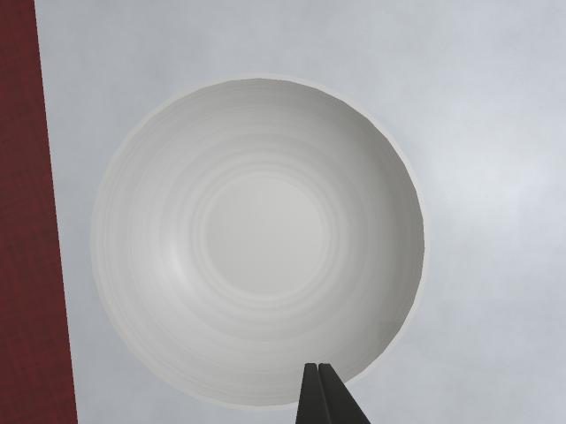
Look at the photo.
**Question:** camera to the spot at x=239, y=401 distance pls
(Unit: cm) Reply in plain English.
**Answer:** It's 19.4 cm away.

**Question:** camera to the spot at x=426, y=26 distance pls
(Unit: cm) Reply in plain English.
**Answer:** It's 22.5 cm away.

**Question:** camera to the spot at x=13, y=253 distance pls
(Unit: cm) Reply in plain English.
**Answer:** It's 24.2 cm away.

